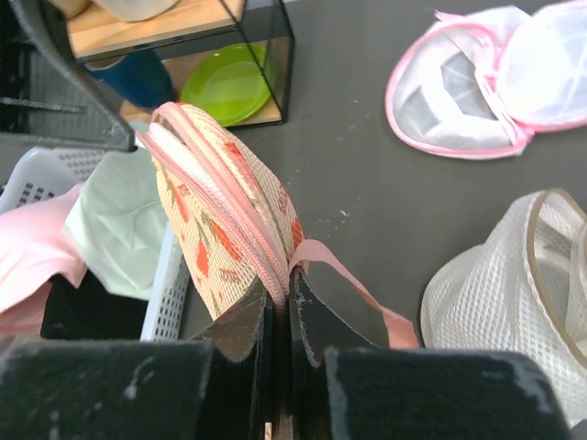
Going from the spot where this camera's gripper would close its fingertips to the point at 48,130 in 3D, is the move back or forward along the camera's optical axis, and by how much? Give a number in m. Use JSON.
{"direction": "forward", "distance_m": 0.084}

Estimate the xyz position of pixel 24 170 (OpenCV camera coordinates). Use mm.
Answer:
(-350, -69, 462)

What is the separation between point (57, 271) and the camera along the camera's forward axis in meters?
0.336

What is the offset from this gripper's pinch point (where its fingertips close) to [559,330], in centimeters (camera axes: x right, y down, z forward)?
(17.3, 4.8, 7.6)

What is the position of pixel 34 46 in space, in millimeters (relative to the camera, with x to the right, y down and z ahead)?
(-165, -113, 227)

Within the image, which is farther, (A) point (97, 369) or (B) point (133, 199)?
(B) point (133, 199)

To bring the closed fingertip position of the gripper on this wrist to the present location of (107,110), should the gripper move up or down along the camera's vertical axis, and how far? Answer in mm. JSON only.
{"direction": "up", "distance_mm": 94}

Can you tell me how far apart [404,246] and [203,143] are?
30.9cm

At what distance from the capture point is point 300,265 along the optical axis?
13.9cm

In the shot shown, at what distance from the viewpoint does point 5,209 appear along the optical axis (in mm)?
442

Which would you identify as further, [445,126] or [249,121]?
[249,121]

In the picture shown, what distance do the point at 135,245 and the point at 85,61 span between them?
24.1cm

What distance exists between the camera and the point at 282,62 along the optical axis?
1.719 ft

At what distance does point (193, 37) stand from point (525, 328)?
406 millimetres

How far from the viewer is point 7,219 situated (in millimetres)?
376

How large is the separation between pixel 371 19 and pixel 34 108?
18.70 inches

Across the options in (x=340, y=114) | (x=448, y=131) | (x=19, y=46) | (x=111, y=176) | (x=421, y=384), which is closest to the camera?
(x=421, y=384)

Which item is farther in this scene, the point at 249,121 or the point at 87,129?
the point at 249,121

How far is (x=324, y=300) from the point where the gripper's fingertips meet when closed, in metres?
0.259

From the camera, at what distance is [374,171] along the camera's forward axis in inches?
17.24

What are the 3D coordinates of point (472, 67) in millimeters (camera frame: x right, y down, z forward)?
(216, -188, 429)

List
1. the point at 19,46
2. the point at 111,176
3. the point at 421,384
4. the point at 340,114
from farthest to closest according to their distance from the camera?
the point at 340,114 → the point at 111,176 → the point at 19,46 → the point at 421,384

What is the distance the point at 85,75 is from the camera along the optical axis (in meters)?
0.246

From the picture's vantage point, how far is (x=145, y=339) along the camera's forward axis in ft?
1.047

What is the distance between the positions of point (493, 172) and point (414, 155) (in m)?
0.089

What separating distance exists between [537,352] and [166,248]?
0.317m

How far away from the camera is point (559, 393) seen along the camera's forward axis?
242mm
